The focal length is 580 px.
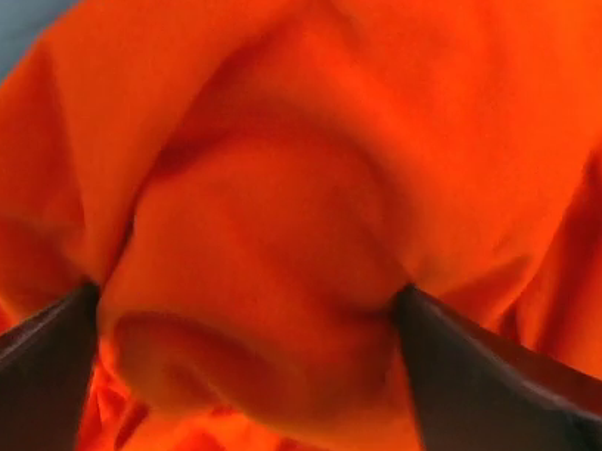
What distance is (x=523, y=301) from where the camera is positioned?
0.498 feet

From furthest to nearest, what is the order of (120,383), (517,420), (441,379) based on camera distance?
1. (120,383)
2. (441,379)
3. (517,420)

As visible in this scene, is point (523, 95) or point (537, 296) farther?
point (537, 296)

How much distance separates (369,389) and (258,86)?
0.078 meters

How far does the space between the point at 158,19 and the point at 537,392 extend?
97 millimetres

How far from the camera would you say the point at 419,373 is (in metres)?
0.134

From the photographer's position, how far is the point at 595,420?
0.069m

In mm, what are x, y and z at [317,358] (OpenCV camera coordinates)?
(4, 31, 137)

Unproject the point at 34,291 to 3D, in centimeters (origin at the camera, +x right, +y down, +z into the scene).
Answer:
(-6.4, 1.6, 13.4)

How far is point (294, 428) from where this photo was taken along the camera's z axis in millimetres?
142

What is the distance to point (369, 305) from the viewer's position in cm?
13.9

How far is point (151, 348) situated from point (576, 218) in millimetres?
109

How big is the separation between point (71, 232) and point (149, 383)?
0.042 metres

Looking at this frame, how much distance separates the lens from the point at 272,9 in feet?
0.391

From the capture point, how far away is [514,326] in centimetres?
15.5

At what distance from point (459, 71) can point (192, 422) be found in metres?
0.110

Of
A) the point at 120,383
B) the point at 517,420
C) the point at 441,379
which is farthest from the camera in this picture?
the point at 120,383

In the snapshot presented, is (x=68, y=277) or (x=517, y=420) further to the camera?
(x=68, y=277)

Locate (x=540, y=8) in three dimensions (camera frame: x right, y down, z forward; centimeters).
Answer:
(5.1, -4.7, 12.7)

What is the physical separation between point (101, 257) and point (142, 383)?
1.34 inches

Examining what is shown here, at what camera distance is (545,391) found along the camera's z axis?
0.085 m

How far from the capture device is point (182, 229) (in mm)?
126

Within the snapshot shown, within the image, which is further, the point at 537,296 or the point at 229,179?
the point at 537,296
